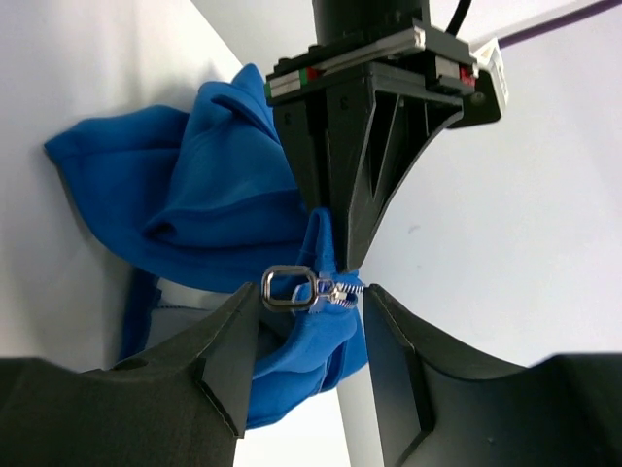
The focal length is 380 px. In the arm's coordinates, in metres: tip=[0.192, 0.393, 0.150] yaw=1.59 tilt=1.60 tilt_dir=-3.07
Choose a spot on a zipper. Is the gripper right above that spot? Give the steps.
Zipper: at (342, 294)
Spot straight below the gripper: (3, 372)
Gap right in the image ≈ 0.027 m
Gap up in the image ≈ 0.016 m
Image right, in the arm's axes = (cos(yaw), sin(yaw)) = (cos(1.59), sin(1.59)) = (-0.019, 1.000)
Image up, in the arm's axes = (-sin(yaw), cos(yaw)) = (-1.000, -0.019)
Move = gap right * image right + gap up * image up = 0.027 * (-0.019, 1.000) + 0.016 * (-1.000, -0.019) = (-0.017, 0.027) m
Goal = tip + move = (0.192, 0.393) + (-0.017, 0.027) = (0.175, 0.420) m
Distance to move = sqrt((-0.017)^2 + 0.027^2) = 0.032 m
Lined up (within 0.02 m)? 0.032 >= 0.02, so no
